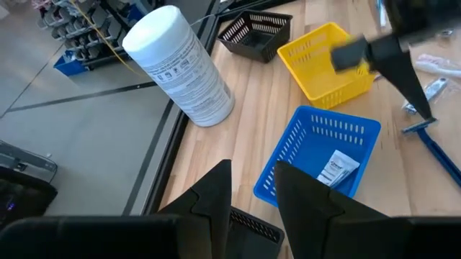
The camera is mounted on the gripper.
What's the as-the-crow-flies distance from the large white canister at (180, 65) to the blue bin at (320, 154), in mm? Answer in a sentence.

The blue bin at (320, 154) lies at a distance from the large white canister at (180, 65) of about 258 mm.

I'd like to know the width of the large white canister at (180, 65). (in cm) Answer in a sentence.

To fit around the large white canister at (180, 65), the fingers should spread 10.0 cm.

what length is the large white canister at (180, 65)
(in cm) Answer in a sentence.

At full length, the large white canister at (180, 65) measures close to 22.7 cm.

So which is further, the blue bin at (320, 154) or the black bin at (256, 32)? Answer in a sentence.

Looking at the blue bin at (320, 154) and the black bin at (256, 32), the one further back is the black bin.

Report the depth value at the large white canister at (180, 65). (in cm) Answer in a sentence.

Relative to the camera, the large white canister at (180, 65) sits at a depth of 36.5 cm.

